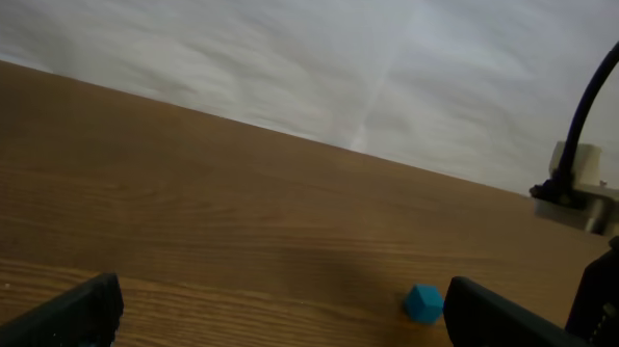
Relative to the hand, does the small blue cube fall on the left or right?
It's right for the small blue cube.

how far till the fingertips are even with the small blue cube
Approx. 17.8 cm.

